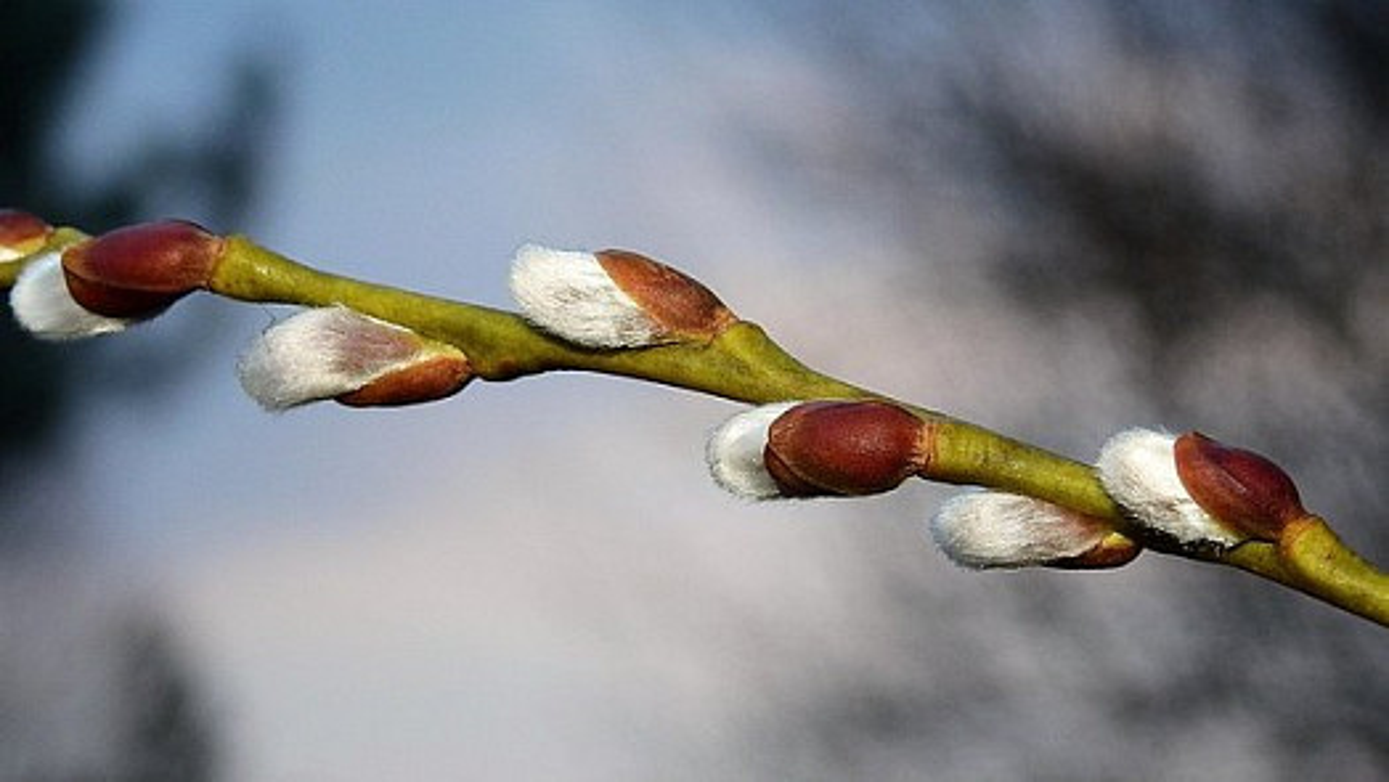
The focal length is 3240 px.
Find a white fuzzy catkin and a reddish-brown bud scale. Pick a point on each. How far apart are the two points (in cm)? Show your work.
White fuzzy catkin: at (1011, 531), depth ~ 19.3 cm
Reddish-brown bud scale: at (844, 449), depth ~ 19.1 cm
Offset across the image ~ 1.1 cm
Depth offset = 19.3 - 19.1 = 0.2 cm
Straight-line distance = sqrt(offset across the image**2 + depth offset**2) = sqrt(1.1**2 + 0.2**2) = 1.1 cm
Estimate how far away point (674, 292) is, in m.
0.202
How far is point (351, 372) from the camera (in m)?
0.207
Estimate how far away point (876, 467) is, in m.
0.191
